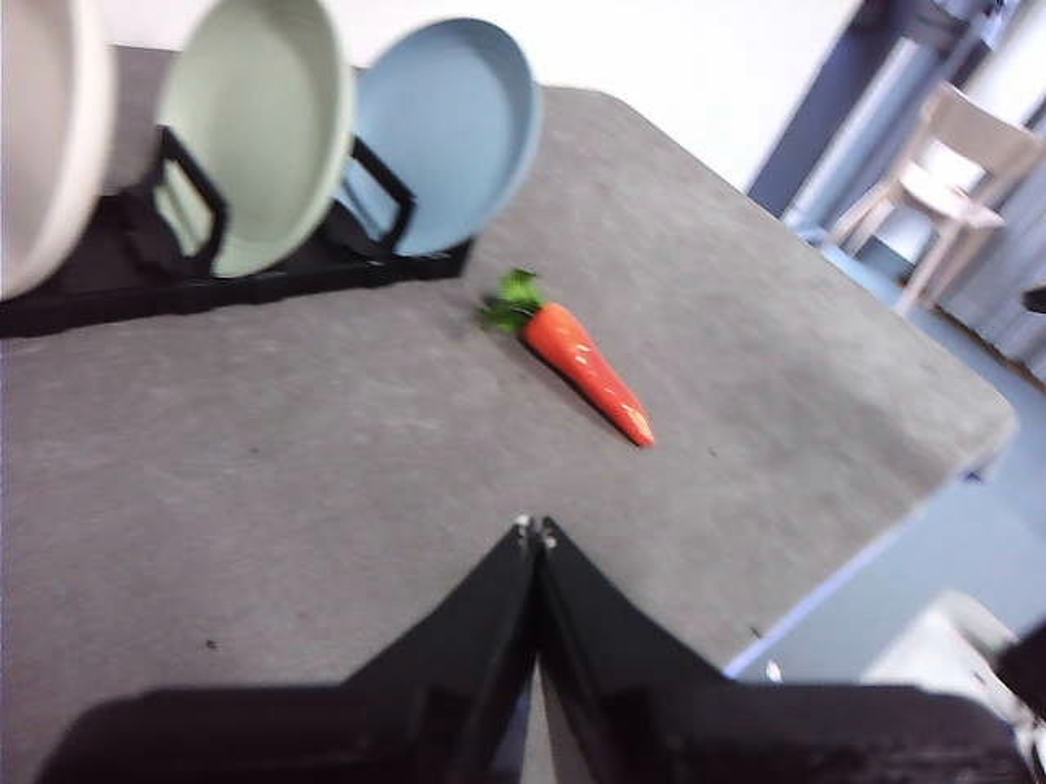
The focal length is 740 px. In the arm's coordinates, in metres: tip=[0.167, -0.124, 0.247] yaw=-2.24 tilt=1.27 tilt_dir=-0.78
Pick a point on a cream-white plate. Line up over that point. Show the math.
Cream-white plate: pixel (49, 138)
Going straight down, the gripper lands: below the picture
Offset right in the picture: about -0.232 m
Offset up in the picture: about 0.310 m
Picture right, in the arm's axes = (cos(yaw), sin(yaw)) = (cos(-2.24), sin(-2.24)) = (-0.620, -0.784)
Picture up, in the arm's axes = (-sin(yaw), cos(yaw)) = (0.784, -0.620)
Move = offset right * picture right + offset up * picture up = -0.232 * (-0.620, -0.784) + 0.310 * (0.784, -0.620) = (0.387, -0.010) m
New position = tip + move = (0.167, -0.124) + (0.387, -0.010) = (0.554, -0.134) m
Distance to move = sqrt(0.387^2 + (-0.010)^2) = 0.387 m
Lined up before moving (within 0.02 m)? 0.387 >= 0.02, so no
